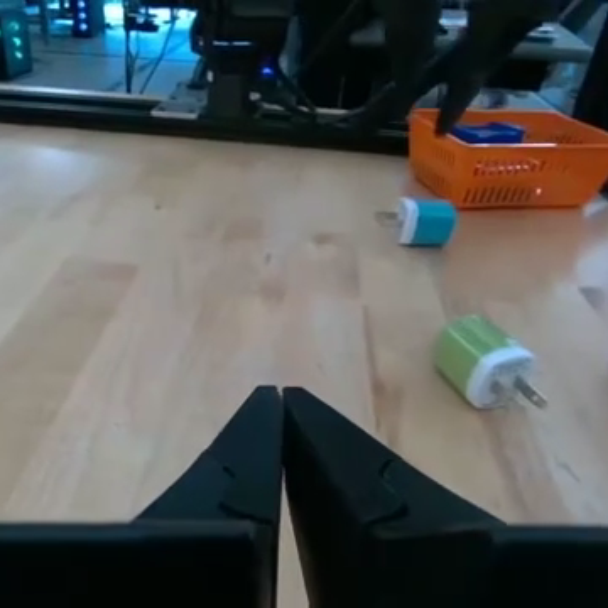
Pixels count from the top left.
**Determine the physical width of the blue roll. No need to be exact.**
38 mm

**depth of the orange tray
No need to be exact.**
414 mm

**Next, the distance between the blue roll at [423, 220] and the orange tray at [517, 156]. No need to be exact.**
114 mm

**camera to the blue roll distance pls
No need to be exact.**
370 mm

